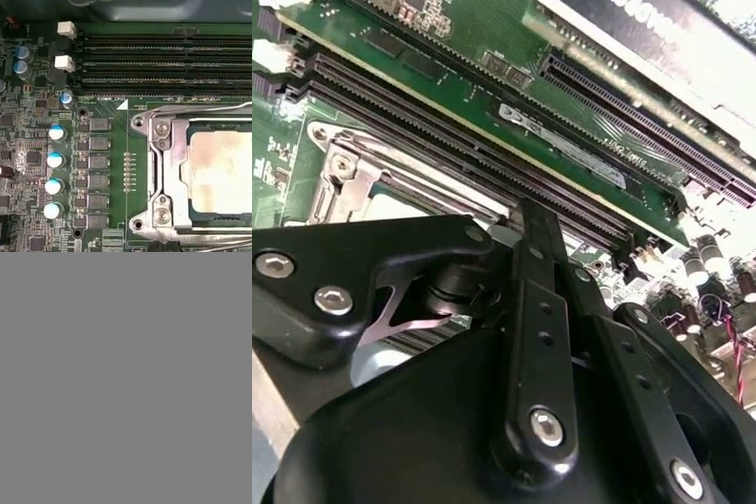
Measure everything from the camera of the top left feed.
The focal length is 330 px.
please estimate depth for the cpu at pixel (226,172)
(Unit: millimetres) The camera is 173 millimetres from the cpu at pixel (226,172).
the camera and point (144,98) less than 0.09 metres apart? no
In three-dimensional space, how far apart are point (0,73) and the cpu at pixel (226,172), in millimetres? Roughly 141 millimetres in a straight line.
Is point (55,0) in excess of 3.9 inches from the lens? yes
